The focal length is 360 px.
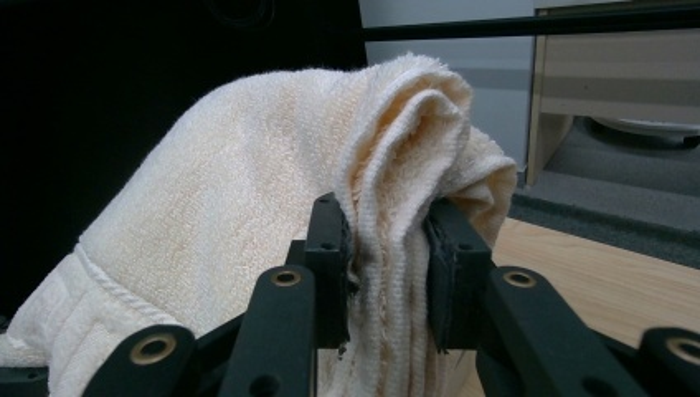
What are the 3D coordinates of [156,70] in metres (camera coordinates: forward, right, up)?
(0.878, -0.476, 0.314)

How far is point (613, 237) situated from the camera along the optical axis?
1168 mm

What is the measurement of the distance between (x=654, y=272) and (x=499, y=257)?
0.15m

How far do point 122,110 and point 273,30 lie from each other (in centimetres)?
50.3

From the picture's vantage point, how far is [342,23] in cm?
123.7

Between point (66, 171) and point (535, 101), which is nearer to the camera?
point (66, 171)

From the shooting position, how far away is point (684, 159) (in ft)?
4.55

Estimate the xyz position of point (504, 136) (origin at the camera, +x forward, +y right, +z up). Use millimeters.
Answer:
(1397, 605, 240)

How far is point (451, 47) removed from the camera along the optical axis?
1311 millimetres

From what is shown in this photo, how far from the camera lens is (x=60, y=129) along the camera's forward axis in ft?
2.47

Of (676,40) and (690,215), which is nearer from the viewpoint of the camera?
(676,40)

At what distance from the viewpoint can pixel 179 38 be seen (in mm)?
906

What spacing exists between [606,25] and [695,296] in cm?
74.6

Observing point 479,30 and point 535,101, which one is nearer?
point 479,30

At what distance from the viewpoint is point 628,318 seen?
33.6cm

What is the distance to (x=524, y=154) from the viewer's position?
139.5 centimetres

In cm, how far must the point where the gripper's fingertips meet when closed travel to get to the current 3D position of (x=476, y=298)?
4.4

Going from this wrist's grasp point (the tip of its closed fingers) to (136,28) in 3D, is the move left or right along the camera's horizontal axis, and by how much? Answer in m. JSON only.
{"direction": "left", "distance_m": 0.502}

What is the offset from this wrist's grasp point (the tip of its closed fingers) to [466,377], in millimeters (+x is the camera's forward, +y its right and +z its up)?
(200, 93, -151)

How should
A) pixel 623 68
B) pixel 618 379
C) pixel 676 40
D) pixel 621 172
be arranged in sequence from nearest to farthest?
1. pixel 618 379
2. pixel 676 40
3. pixel 623 68
4. pixel 621 172

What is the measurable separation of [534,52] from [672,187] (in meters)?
0.71

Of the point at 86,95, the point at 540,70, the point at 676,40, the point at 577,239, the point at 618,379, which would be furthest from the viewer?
the point at 540,70

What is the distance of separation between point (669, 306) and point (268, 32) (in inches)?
43.87

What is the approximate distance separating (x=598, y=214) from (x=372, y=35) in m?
1.01

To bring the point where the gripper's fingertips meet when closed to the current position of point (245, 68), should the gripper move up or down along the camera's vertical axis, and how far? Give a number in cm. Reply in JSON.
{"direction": "up", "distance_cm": 39.1}

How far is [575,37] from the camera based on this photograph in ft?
3.64

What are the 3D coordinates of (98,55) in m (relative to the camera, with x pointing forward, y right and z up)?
(0.776, -0.548, 0.311)
